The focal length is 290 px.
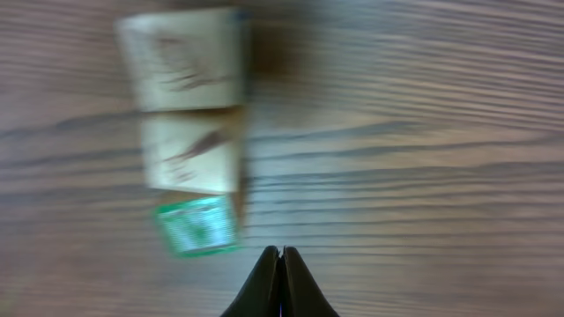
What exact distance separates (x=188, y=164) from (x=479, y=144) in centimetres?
13.2

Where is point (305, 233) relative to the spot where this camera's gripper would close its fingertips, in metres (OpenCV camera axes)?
(0.015, 0.008, 0.065)

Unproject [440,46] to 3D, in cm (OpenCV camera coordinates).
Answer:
(6.5, -4.5, 11.4)

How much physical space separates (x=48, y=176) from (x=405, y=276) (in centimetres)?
20.7

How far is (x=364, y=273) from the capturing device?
0.174 m

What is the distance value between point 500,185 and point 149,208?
0.182 meters

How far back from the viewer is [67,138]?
134mm

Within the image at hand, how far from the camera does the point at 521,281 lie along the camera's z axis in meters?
0.175

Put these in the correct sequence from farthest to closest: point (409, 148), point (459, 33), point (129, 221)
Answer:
1. point (129, 221)
2. point (409, 148)
3. point (459, 33)

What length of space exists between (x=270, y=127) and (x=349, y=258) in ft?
0.309

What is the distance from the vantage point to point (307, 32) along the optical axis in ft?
0.368

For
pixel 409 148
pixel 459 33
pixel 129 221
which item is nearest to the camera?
pixel 459 33

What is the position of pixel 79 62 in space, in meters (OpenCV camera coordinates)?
(-0.083, -0.039, 0.118)

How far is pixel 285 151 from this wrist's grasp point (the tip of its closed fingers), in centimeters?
5.6

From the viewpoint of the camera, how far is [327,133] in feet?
0.433

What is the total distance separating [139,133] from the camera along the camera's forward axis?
13.2 centimetres

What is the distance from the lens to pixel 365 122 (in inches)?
5.10

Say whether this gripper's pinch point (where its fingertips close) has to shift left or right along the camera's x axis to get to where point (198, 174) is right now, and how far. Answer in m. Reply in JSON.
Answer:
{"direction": "left", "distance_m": 0.030}

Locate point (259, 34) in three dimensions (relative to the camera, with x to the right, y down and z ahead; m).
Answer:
(-0.008, -0.049, 0.113)

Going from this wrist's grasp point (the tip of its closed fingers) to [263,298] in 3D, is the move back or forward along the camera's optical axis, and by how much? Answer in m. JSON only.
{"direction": "back", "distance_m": 0.034}

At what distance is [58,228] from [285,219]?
128mm

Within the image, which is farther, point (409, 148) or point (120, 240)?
point (120, 240)

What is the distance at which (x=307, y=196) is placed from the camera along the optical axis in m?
0.148

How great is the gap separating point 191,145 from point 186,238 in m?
0.044

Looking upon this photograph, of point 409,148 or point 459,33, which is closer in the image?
point 459,33

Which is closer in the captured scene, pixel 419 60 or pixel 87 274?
pixel 419 60

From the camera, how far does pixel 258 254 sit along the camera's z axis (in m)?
0.167
